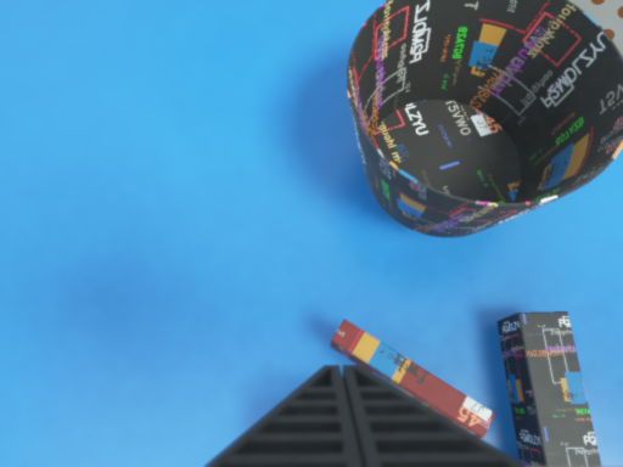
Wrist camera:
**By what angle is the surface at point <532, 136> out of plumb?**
11°

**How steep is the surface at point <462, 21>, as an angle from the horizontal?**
79°

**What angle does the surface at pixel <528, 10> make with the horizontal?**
80°

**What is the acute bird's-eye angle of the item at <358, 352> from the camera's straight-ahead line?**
53°

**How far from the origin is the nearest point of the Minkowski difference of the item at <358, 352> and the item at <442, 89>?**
7.8 centimeters

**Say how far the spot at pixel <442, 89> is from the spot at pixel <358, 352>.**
21.9 centimeters

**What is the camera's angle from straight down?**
20°

